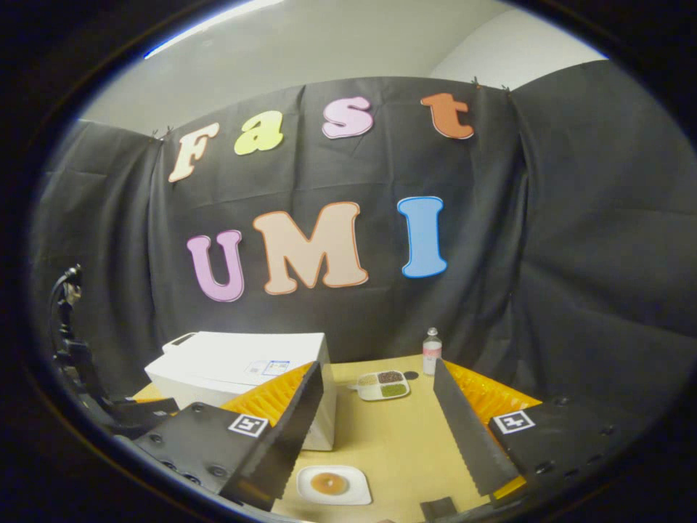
What's farther from the viewpoint: the surface at (205, 253) or the surface at (532, 171)?
Looks like the surface at (205, 253).

How far from the camera would you say the surface at (188, 323) is, in metres?
Its depth is about 0.815 m.

Report the point-to-point distance between the surface at (538, 310) and the surface at (188, 323). Give it in metres.
Roughly 1.396 m.

Q: distance between the surface at (532, 171) and the surface at (205, 253), in metres?
1.266 m

